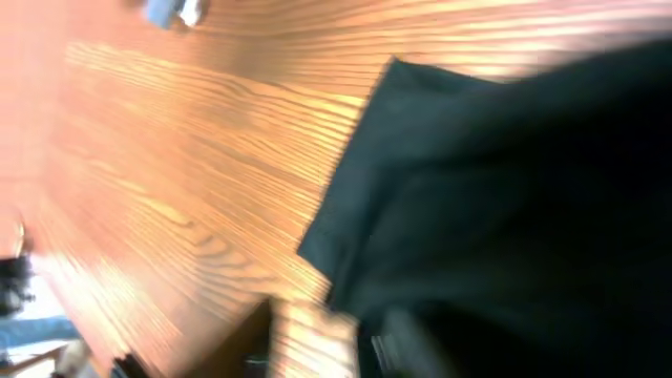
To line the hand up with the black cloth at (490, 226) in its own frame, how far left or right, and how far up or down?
right by 9.3 cm, then down by 3.3 cm

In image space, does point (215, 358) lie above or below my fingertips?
below

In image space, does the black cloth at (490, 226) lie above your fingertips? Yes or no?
yes

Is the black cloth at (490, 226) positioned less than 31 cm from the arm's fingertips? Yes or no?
yes

